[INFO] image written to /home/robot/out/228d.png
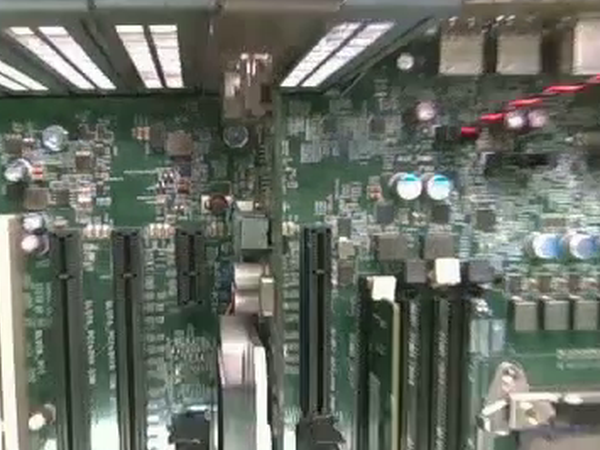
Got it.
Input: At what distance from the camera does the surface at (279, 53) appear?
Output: 15.0 centimeters
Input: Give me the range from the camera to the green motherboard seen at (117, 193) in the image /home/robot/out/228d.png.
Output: 21.2 centimeters
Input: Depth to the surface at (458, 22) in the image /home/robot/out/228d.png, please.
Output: 20.7 centimeters
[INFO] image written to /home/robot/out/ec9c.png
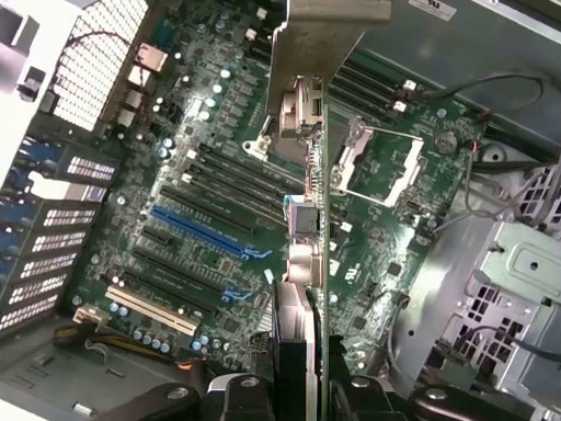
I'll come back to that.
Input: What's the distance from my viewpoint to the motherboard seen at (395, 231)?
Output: 39.6 centimeters
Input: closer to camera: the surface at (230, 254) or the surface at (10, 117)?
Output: the surface at (10, 117)
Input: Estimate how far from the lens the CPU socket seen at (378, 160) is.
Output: 39.6 centimeters
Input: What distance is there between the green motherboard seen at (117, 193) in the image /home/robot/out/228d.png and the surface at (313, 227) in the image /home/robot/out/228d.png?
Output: 6.5 centimeters
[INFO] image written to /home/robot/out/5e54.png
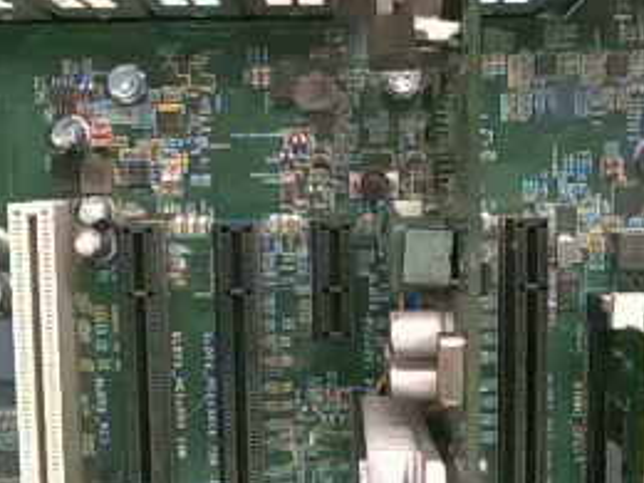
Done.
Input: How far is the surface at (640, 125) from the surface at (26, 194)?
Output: 13.3 centimeters
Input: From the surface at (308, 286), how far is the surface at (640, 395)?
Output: 7.2 centimeters
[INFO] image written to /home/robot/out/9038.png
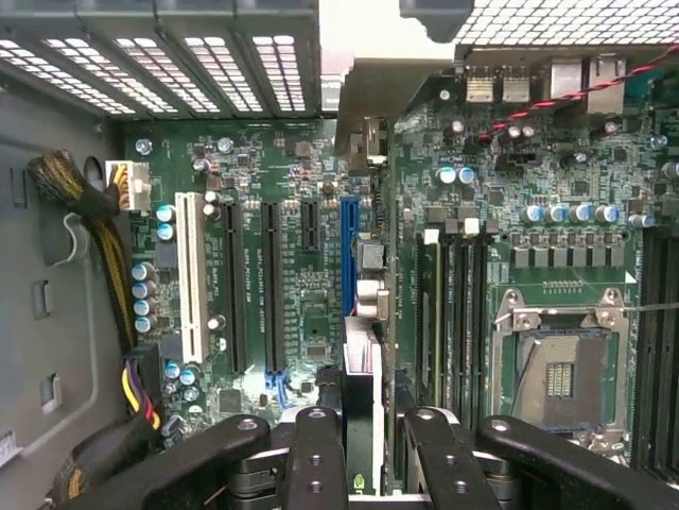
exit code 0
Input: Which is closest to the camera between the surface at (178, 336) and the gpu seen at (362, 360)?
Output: the gpu seen at (362, 360)
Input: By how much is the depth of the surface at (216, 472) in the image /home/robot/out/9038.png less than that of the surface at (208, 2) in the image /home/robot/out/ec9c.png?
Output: 30.1 centimeters
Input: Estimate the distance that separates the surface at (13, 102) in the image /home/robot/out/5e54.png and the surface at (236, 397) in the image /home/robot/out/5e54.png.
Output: 7.9 centimeters
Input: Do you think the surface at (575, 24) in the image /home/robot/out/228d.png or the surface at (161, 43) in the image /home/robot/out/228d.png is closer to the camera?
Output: the surface at (161, 43) in the image /home/robot/out/228d.png
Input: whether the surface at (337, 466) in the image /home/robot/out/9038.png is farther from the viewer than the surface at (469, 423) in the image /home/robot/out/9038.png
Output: no
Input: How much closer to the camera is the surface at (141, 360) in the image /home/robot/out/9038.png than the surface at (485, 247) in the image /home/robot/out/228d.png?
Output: 3.1 centimeters
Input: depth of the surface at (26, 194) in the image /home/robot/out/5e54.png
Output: 21.1 centimeters
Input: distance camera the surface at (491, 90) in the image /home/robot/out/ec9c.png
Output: 35.7 centimeters
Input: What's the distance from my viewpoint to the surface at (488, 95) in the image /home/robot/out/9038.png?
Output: 20.1 centimeters
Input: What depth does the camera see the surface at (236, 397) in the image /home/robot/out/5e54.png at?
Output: 21.2 centimeters
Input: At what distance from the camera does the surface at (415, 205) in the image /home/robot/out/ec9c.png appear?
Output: 38.4 centimeters
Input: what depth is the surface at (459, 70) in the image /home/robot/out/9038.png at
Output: 19.0 centimeters
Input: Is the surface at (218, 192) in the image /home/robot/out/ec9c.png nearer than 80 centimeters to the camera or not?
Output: yes
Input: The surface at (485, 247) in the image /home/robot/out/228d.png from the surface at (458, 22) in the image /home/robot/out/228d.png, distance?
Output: 7.4 centimeters
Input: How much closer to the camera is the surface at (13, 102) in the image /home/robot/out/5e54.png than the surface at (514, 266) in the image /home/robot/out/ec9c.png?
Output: 10.9 centimeters
